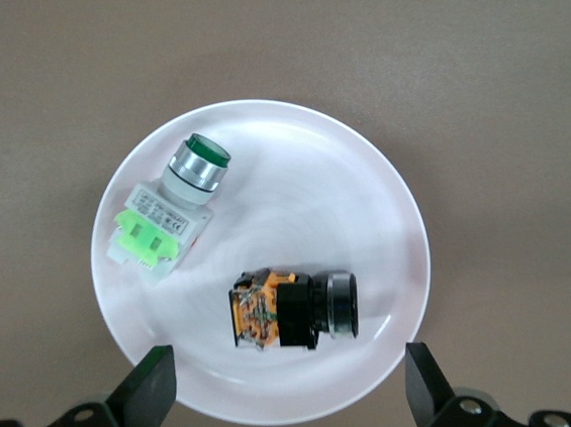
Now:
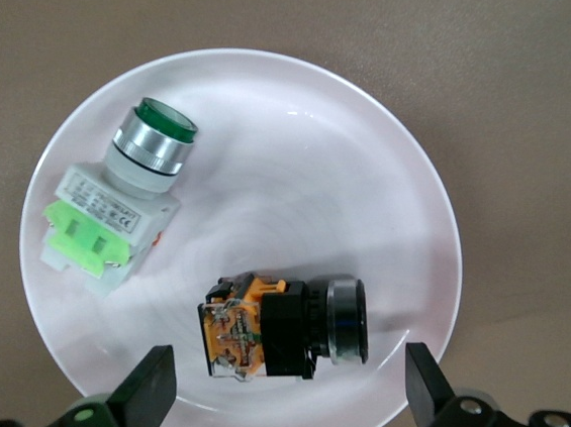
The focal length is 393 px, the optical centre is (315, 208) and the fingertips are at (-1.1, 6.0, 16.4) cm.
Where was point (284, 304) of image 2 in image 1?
[294, 291]
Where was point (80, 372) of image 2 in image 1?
[130, 345]
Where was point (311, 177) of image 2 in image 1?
[316, 194]
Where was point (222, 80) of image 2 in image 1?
[249, 120]
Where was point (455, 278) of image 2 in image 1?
[425, 273]
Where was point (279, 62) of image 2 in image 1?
[293, 109]
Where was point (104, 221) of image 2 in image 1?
[161, 225]
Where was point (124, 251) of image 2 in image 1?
[174, 248]
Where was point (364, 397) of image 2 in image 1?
[356, 366]
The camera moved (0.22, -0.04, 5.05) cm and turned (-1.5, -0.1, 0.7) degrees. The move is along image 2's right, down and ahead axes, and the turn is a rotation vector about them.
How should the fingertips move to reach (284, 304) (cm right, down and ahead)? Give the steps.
Match in image 1: (294, 291)
Lens distortion: small
Corrected for the turn = (294, 291) rotated by (1.5, 0.1, -0.7) degrees = (296, 281)
Disparity in y = 281 − 304 = -23 px
Pixels from centre = 281 − 208 = 73 px
Depth = (focal length × move down − pixels from centre × move ahead) ÷ disparity = (393 × (-0.04) − 73 × 5.05) ÷ (-23) = (-15.72 − 368.65) ÷ (-23) = -384.37 ÷ (-23) = 16.7 cm
Right of the camera = (x − centre x) × depth ÷ focal length = (284 − 315) × 16.7 ÷ 393 = -1.3 cm
Down from the camera = (y − centre y) × depth ÷ focal length = (304 − 208) × 16.7 ÷ 393 = 4.1 cm
From the fingertips = (right, down, depth) − fingertips = (-1.3, 4.1, 16.7) − (-1.1, 6.0, 16.4) = (-0.2, -1.9, 0.3) cm
Between the fingers? no
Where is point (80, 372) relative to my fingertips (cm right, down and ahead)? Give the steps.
Match in image 1: (130, 345)
Lens distortion: small
Corrected for the turn = (130, 345) rotated by (1.5, 0.1, -0.7) degrees = (134, 336)
Disparity in x = 134 − 80 = 54 px
Pixels from centre = 134 − 315 = -181 px
Depth = (focal length × move right − pixels from centre × move ahead) ÷ disparity = (393 × 0.22 − (-181) × 5.05) ÷ 54 = (86.46 − (-914.05)) ÷ 54 = 1000.51 ÷ 54 = 18.5 cm
Right of the camera ≈ -11.2 cm
Down from the camera ≈ 7.9 cm
From the fingertips = (right, down, depth) − fingertips = (-11.2, 7.9, 18.5) − (-1.1, 6.0, 16.4) = (-10.1, 1.9, 2.1) cm
Between the fingers? no
